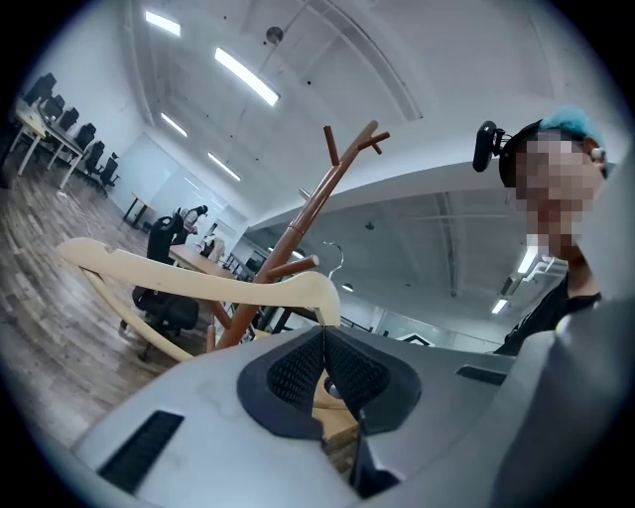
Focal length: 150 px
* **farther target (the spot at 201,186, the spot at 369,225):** The spot at 201,186
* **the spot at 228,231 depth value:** 15.3 feet
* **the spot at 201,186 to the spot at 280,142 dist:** 10.6 feet
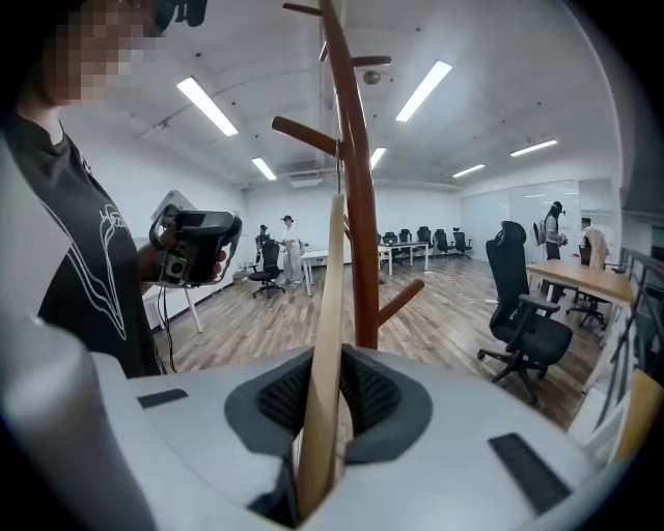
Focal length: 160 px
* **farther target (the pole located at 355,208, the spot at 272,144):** The spot at 272,144
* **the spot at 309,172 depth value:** 13.1 feet
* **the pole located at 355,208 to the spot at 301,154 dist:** 14.6 feet
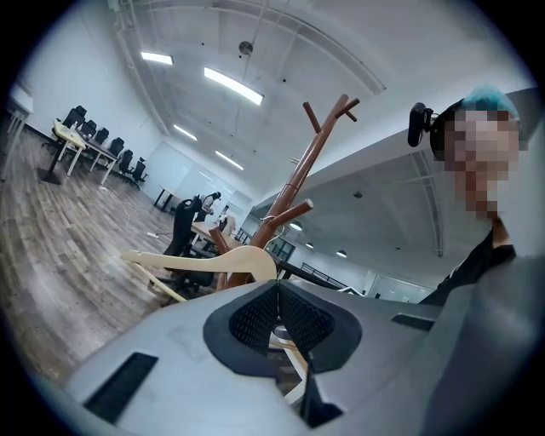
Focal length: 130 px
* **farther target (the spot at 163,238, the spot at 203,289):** The spot at 163,238
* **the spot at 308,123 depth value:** 7.4 feet
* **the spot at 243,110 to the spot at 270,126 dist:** 2.7 feet
